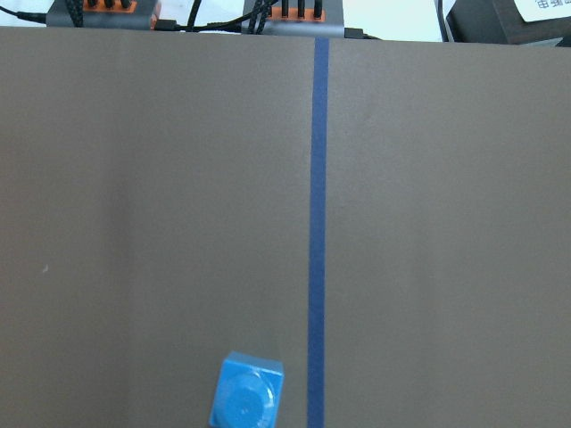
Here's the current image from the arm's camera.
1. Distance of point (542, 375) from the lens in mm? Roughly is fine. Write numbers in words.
Two hundred forty-six millimetres.
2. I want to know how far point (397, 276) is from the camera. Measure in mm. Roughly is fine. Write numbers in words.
Two hundred fifty-seven millimetres.
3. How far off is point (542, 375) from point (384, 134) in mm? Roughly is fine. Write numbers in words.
One hundred seventy-seven millimetres.
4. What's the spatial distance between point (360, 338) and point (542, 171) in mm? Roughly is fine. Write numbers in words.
One hundred sixty-five millimetres.
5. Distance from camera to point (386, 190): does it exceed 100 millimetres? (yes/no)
Yes.
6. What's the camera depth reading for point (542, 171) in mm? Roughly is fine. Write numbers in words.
Two hundred seventy-five millimetres.
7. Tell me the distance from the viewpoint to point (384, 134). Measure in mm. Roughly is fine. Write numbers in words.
Two hundred seventy-seven millimetres.
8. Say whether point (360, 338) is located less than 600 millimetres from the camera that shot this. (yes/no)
Yes.
